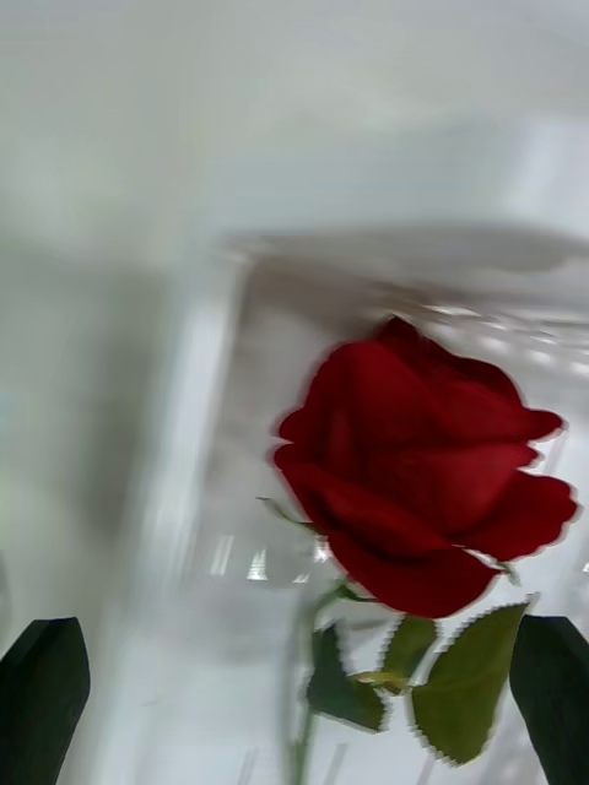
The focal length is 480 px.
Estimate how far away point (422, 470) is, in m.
0.12
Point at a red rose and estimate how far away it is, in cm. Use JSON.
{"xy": [401, 456], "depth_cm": 12.5}
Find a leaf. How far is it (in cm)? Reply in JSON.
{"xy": [457, 707], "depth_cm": 13.9}
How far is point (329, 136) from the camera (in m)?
0.16
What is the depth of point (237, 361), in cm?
17.3
